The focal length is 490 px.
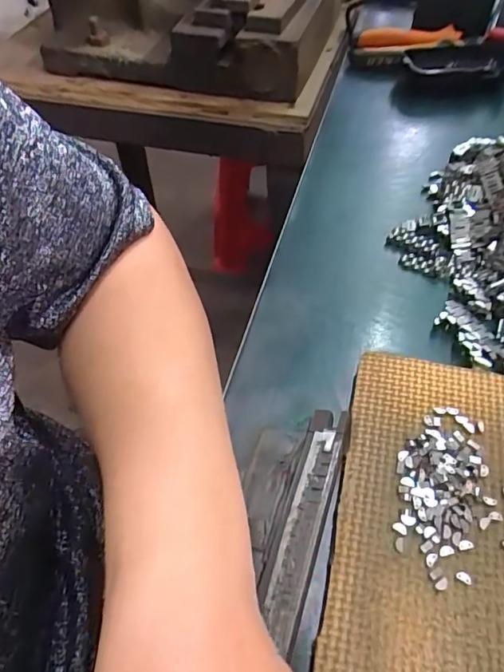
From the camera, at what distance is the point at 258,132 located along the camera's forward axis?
0.502 meters

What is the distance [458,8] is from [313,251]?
0.337 metres

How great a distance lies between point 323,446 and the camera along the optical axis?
10.12 inches

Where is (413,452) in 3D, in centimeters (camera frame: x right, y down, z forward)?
(8.3, 6.0, 25.3)

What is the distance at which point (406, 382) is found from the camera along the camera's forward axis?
0.282 m

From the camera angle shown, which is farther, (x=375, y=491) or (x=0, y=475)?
(x=375, y=491)

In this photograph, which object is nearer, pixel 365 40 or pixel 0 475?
pixel 0 475

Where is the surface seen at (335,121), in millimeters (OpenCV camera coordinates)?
(76, -196, 450)

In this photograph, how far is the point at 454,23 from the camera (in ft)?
1.667

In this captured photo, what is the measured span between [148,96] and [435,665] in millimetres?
540

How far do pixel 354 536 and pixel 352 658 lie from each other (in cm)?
4.9

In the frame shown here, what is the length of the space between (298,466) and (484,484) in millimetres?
92

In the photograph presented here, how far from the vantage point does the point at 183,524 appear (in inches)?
6.79

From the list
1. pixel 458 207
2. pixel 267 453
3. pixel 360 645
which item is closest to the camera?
pixel 360 645

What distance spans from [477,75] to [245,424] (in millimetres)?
415

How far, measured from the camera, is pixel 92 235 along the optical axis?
231 mm

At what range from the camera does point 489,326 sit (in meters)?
0.312

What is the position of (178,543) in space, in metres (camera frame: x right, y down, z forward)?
(-0.025, 0.070, 0.166)

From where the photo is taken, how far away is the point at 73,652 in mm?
257

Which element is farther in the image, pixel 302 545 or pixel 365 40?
pixel 365 40

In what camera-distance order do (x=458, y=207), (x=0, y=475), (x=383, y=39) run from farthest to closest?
(x=383, y=39) > (x=458, y=207) > (x=0, y=475)

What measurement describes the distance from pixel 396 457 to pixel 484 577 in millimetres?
63

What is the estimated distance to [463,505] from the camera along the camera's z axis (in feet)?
0.778
